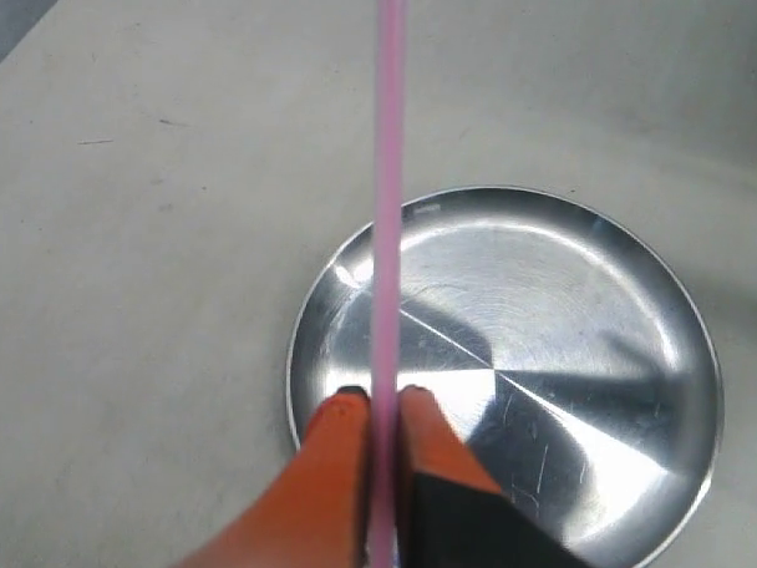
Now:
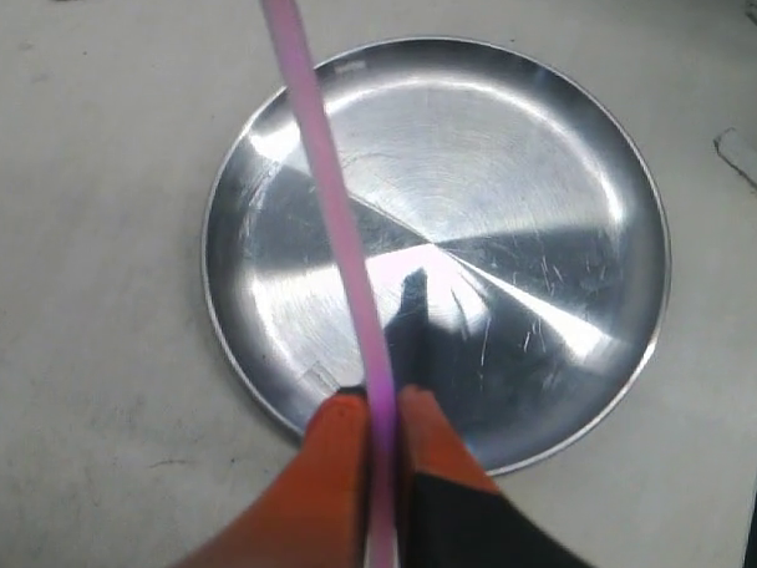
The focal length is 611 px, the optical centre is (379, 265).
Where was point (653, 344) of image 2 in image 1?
[708, 481]
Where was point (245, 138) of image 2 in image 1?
[332, 267]
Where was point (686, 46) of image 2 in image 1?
[735, 203]
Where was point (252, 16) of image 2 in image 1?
[345, 163]
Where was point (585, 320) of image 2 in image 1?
[641, 455]
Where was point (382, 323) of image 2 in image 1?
hidden
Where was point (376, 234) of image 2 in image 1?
[442, 358]
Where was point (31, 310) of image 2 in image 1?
[137, 406]
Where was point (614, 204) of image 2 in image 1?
[668, 345]
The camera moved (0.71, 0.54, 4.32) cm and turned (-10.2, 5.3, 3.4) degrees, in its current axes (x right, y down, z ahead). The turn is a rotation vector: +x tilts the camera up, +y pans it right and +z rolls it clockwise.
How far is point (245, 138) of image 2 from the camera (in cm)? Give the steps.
Same point in image 1: (332, 267)
Lens distortion: small
With the camera's turn undone = (332, 267) rotated by (10.2, -5.3, -3.4) degrees = (270, 161)
Shift in x = 270 - 245 = 25 px
Pixels from centre = 270 - 379 = -109 px
Depth = (focal length × move right - pixels from centre × move ahead) / shift = (611 × 0.71 - (-109) × 4.32) / 25 = (433.81 - (-470.88)) / 25 = 904.69 / 25 = 36.2 cm
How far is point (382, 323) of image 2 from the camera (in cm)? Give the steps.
Same point in image 1: hidden, so can't triangulate
Estimated depth ≈ 34.8 cm
